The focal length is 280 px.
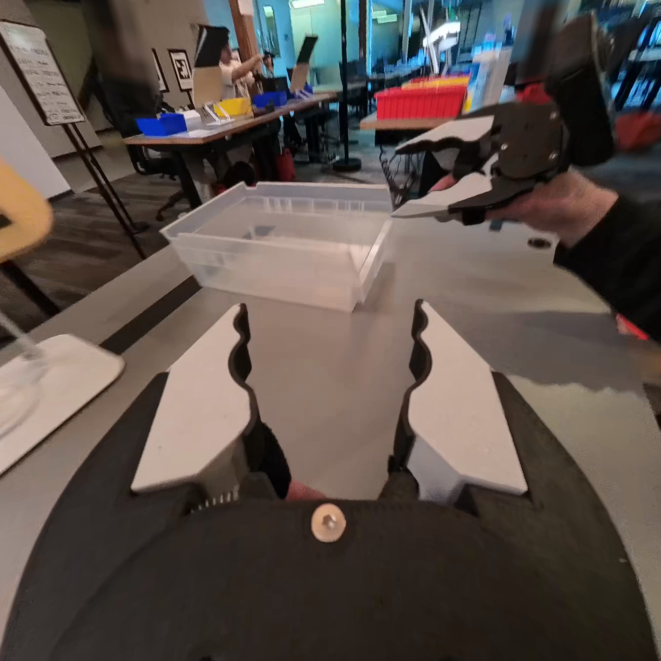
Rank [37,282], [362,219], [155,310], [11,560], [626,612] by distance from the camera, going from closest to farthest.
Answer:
[626,612] < [11,560] < [155,310] < [362,219] < [37,282]

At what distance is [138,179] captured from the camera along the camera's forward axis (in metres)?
3.991

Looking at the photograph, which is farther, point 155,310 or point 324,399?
point 155,310

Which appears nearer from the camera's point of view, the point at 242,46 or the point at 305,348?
the point at 305,348

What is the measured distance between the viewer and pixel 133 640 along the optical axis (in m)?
0.038

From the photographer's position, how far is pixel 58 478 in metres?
0.257

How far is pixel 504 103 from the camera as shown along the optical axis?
10.78 inches

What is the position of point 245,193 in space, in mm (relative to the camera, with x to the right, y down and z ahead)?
(-161, -260, 525)

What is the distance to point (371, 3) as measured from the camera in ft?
16.276

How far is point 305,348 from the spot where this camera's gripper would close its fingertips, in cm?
20.1

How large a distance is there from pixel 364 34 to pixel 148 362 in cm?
707.4

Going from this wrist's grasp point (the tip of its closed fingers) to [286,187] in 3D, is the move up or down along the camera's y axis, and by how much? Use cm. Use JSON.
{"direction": "up", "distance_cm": 24.0}

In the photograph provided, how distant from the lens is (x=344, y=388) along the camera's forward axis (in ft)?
0.985

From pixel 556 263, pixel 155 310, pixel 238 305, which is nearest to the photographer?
pixel 238 305

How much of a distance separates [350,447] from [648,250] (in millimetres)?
331

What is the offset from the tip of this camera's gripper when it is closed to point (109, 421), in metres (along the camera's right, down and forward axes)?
(-0.235, 0.112, 0.143)

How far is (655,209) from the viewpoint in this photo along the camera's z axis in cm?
25.8

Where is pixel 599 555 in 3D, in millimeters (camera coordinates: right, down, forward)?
(47, 39, 48)

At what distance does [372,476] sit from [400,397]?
0.084 meters

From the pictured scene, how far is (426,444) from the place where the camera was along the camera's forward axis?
6.6 cm

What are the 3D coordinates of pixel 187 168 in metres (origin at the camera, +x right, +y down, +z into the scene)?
(-1.108, -1.249, 2.143)

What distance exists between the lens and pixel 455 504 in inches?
2.46

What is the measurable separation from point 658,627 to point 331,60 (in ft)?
21.653

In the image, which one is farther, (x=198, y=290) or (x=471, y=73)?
(x=471, y=73)

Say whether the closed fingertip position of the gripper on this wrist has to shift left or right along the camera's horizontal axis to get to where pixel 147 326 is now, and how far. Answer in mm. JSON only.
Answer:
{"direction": "left", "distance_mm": 266}

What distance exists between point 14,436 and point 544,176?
57.9cm

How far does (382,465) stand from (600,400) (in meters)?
0.221
